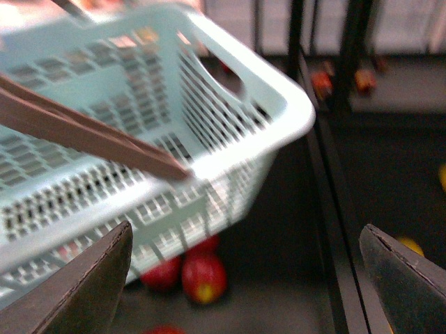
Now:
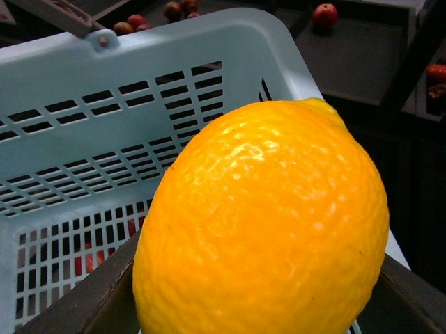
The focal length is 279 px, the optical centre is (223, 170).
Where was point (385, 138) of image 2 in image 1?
hidden
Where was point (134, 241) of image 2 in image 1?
on the gripper
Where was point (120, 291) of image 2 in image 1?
on the gripper
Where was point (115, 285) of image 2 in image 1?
on the gripper
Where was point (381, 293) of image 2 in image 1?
on the gripper
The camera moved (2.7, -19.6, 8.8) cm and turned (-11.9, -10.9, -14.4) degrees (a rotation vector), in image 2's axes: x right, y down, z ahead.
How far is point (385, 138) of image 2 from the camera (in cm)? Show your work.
In image 1: hidden, so can't triangulate
Depth ≈ 67.1 cm
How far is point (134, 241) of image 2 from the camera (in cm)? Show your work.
In image 1: it moves with the camera, so can't triangulate
Depth ≈ 8.3 cm
